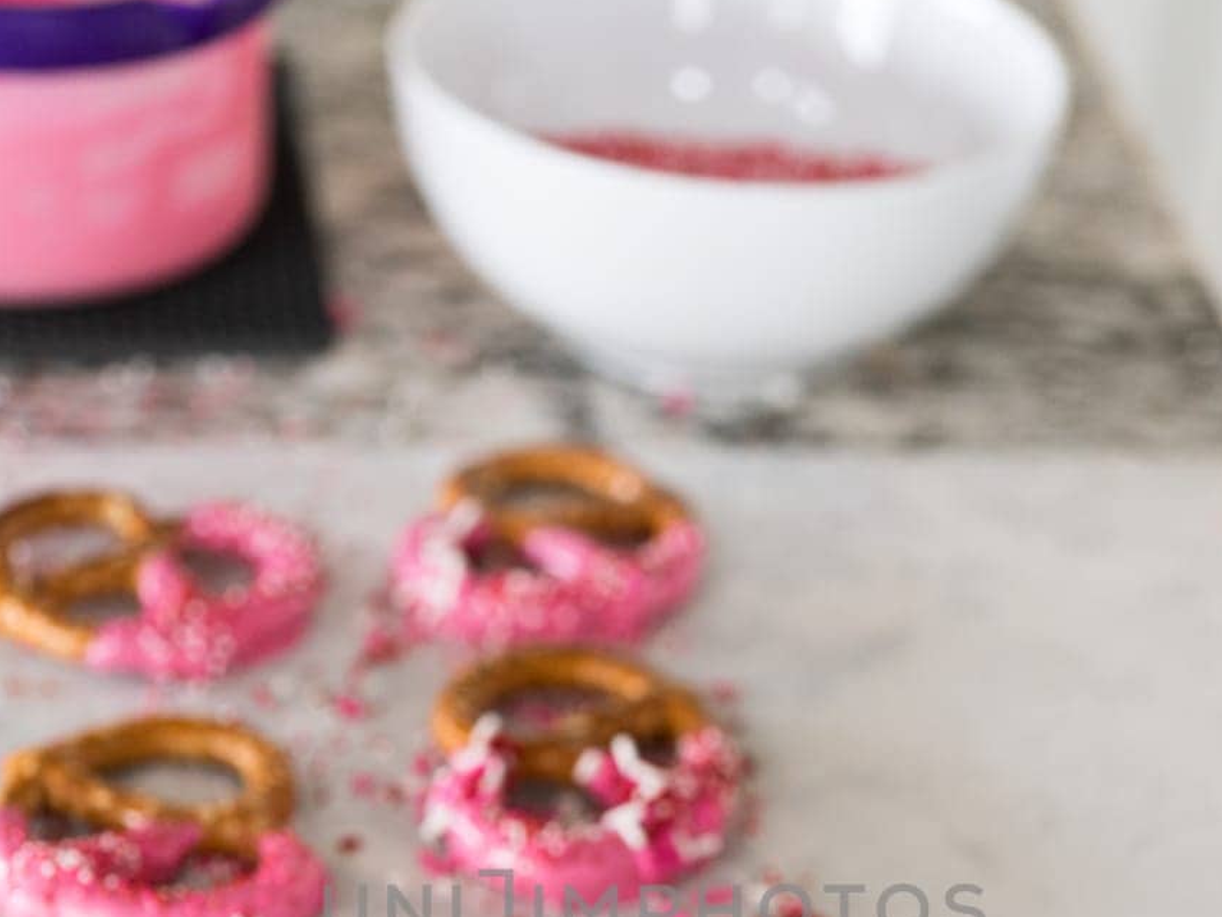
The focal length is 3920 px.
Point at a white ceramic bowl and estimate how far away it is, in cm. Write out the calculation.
Position in the image: (720, 81)
Endpoints: (402, 123), (1047, 160)
Size in the image = √((1047 − 402)² + (160 − 123)²) = 646 px
Physical size ≈ 13.7 cm
Depth = focal length × physical size ÷ size in the image = 3920 × 13.7 ÷ 646 = 83.1 cm
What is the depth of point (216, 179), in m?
0.82
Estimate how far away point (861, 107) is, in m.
0.87
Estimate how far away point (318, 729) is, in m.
0.73
